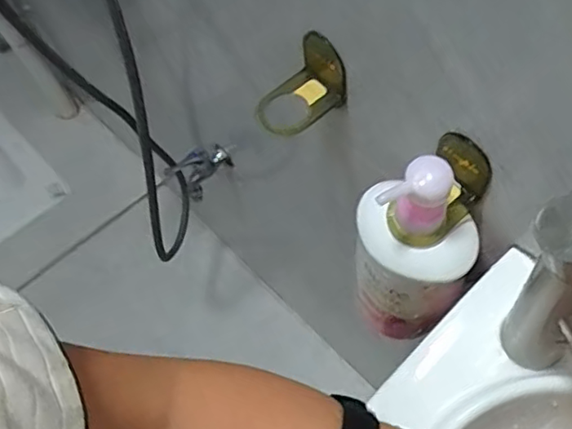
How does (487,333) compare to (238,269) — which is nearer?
(487,333)

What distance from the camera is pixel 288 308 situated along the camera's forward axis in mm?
1434

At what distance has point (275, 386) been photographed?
295mm

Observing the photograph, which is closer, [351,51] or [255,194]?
[351,51]

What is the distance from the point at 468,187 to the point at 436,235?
0.048 metres

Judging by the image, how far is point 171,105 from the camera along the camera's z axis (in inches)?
44.89

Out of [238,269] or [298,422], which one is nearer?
[298,422]

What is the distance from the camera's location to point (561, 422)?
0.395 meters

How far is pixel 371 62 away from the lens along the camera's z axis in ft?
1.509

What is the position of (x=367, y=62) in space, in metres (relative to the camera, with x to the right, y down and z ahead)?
(0.066, -0.121, 0.463)

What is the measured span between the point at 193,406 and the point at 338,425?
0.239 ft

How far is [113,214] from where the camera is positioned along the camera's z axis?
159.5 cm

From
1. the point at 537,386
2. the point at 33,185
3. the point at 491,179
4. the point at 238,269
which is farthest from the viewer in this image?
the point at 33,185

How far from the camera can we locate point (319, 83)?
0.494 metres

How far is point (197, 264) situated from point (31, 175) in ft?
1.881

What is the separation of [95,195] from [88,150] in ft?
0.423

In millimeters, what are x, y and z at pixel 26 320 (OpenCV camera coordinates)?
(-96, 40, 237)

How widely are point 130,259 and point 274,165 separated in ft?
2.077

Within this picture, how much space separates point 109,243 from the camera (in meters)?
1.583

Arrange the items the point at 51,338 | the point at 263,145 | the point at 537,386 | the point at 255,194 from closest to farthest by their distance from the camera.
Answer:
the point at 51,338 → the point at 537,386 → the point at 263,145 → the point at 255,194

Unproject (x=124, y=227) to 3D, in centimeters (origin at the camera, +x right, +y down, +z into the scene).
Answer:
(-40.4, 3.4, 158.0)

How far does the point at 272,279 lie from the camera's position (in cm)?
142.3

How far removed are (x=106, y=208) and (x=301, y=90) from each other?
1207 mm
